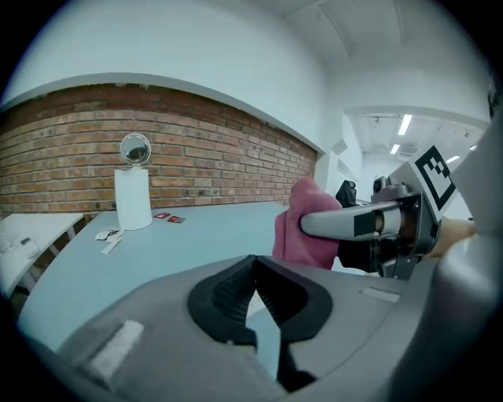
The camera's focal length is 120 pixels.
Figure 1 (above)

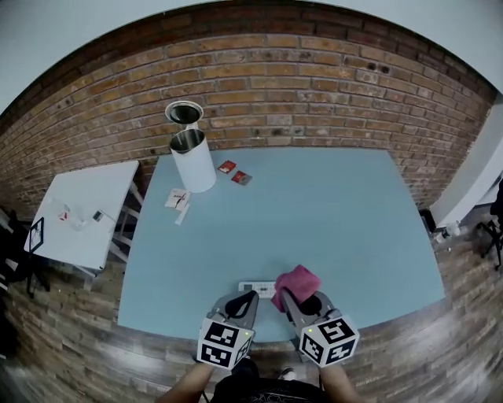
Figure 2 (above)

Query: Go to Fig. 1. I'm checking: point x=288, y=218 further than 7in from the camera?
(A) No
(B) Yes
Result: A
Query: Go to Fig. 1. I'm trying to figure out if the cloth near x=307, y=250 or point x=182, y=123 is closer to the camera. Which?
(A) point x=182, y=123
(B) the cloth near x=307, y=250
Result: B
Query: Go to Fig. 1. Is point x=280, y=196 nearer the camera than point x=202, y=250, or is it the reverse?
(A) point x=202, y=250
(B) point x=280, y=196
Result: A
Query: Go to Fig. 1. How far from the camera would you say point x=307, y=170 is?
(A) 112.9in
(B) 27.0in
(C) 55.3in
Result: C
